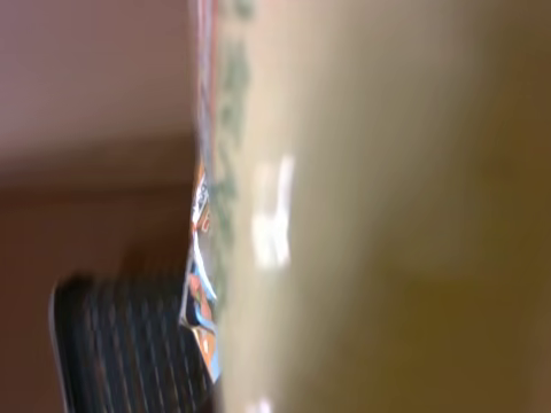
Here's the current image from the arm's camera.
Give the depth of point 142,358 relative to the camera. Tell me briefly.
Looks like 56 centimeters.
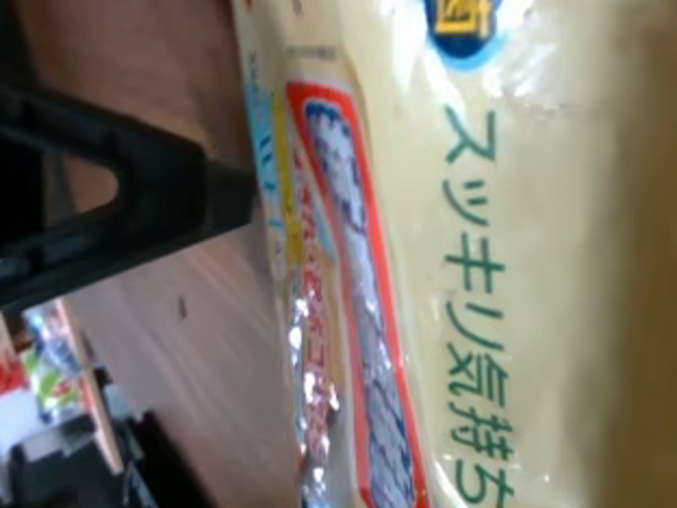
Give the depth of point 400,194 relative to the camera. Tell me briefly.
Looks like 7 centimeters.
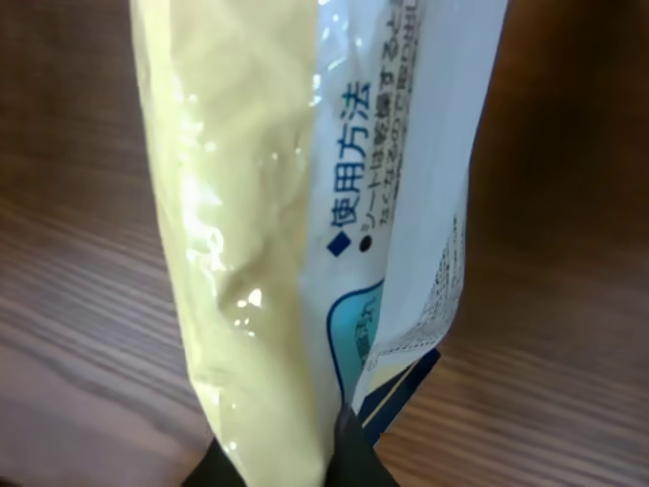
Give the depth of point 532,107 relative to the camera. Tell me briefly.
Looks like 22 centimeters.
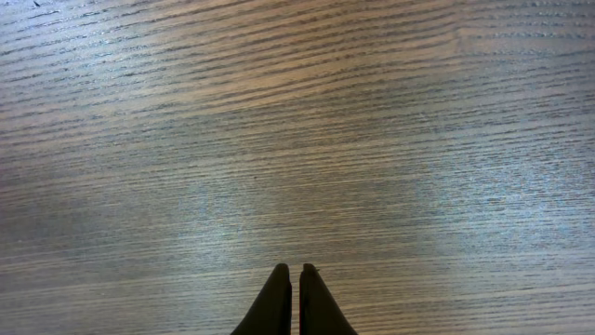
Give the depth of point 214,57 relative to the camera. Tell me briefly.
Looks like 11 centimeters.
